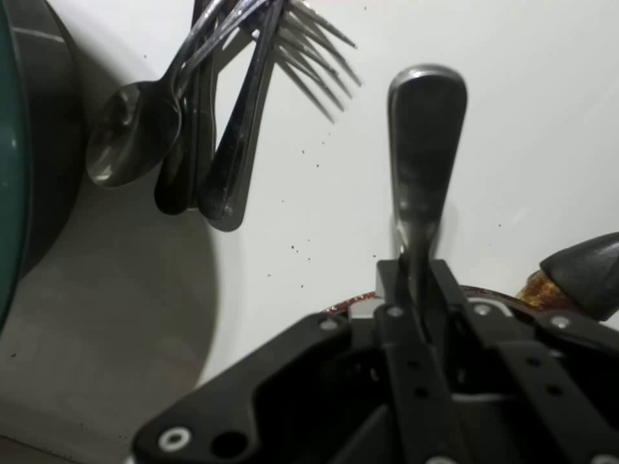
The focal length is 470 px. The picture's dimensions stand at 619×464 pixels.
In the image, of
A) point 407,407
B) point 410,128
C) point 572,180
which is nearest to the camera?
point 407,407

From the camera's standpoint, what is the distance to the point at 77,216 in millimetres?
230

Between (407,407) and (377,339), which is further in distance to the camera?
(377,339)

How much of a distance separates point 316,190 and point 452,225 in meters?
0.07

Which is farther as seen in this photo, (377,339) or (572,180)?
(572,180)

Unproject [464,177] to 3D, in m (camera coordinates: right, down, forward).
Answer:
(0.074, -0.026, 0.223)

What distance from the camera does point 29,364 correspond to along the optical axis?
0.26 metres

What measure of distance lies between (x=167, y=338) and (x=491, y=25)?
8.49 inches

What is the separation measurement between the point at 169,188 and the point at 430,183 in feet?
0.42

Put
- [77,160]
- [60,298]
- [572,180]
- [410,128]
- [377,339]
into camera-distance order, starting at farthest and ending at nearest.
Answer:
[60,298]
[572,180]
[77,160]
[410,128]
[377,339]

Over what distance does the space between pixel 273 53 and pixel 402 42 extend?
56 millimetres

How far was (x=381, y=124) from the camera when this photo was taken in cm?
21.5

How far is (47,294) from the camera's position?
0.795ft

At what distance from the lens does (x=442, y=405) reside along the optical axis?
84 mm

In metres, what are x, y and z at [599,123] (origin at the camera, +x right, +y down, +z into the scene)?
(0.134, -0.050, 0.214)

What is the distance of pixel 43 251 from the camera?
20.5cm

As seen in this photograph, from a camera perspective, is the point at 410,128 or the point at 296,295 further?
the point at 296,295

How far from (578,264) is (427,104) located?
121mm

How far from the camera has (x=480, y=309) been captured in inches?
4.99

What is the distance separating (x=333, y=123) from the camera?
8.48 inches

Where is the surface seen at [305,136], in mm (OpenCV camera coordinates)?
(-2, -44, 217)

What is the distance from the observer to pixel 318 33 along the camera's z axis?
8.02 inches
